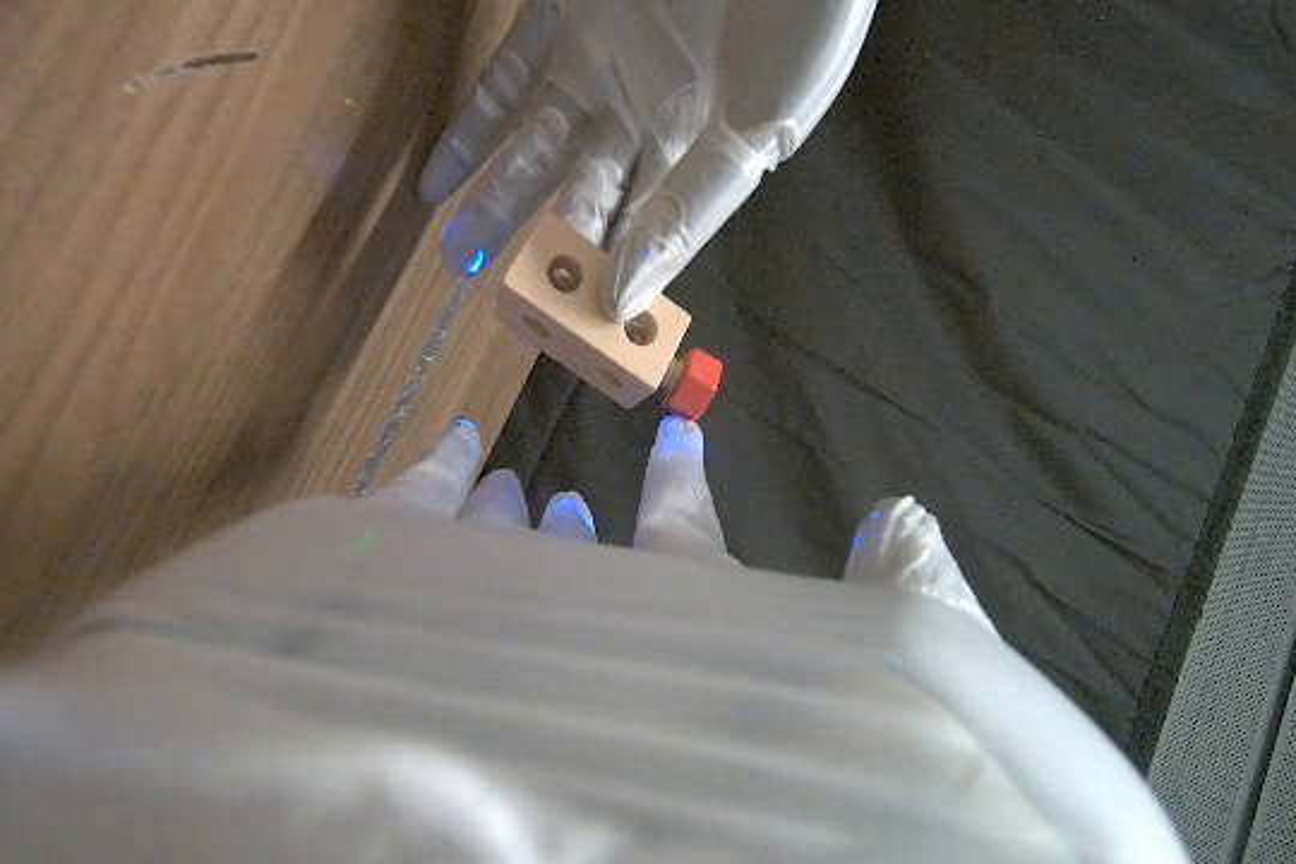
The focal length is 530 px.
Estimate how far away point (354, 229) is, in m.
0.216
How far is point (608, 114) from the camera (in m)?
0.201
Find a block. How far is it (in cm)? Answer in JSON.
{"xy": [596, 313], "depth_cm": 17.7}
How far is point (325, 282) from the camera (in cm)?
21.4
